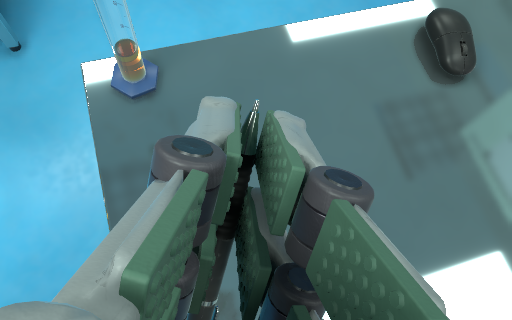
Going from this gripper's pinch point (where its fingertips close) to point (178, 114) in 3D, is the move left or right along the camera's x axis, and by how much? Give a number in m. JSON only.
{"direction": "left", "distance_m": 0.093}

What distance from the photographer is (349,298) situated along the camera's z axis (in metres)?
0.073

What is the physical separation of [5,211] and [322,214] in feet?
4.565

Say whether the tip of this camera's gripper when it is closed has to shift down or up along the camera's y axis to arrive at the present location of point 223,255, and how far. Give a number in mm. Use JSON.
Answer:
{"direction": "down", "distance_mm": 25}

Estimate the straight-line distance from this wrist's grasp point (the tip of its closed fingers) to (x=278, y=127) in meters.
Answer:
0.026

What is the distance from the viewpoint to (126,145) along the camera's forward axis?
19.11 inches

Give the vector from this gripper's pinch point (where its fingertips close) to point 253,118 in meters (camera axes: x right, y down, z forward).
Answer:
(0.005, -0.024, 0.001)

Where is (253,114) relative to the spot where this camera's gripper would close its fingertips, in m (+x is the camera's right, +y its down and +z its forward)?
(0.005, -0.026, 0.001)

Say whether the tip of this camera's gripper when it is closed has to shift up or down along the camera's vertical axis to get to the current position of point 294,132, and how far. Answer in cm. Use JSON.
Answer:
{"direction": "up", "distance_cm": 1.9}

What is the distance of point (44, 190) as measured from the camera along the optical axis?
1.262 m

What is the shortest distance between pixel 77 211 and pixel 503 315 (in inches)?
45.54

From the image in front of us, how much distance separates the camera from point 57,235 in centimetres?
121.2

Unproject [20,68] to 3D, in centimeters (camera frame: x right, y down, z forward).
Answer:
(-84.4, -32.8, 142.7)

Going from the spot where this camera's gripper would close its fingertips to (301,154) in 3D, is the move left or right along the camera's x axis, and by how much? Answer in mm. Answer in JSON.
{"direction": "right", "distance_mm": 18}

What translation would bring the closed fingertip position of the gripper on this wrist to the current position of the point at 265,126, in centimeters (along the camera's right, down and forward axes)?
(0.9, -2.2, 0.6)

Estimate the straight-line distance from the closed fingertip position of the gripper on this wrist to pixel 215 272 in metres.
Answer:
0.040

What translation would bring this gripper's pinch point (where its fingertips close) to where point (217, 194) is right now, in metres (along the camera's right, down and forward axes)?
(-0.003, -0.003, -0.040)

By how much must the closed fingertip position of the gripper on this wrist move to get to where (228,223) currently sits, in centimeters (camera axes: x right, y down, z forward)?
(-0.4, 1.2, 1.4)

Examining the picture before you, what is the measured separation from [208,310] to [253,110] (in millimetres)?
83

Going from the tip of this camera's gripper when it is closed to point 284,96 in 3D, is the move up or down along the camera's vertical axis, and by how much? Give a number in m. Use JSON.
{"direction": "up", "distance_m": 0.096}
